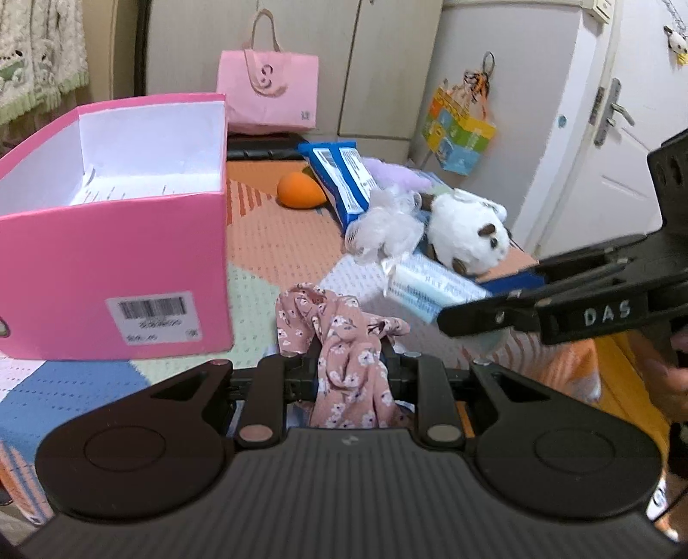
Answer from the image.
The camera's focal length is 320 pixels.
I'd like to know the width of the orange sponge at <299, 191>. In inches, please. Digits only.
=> 2
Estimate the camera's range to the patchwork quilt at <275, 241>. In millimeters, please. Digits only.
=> 296
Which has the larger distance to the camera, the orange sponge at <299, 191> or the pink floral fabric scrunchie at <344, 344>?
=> orange sponge
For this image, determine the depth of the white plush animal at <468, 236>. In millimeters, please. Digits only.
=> 273
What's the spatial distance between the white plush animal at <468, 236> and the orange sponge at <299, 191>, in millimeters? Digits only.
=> 179
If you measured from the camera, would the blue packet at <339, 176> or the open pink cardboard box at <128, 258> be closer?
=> open pink cardboard box
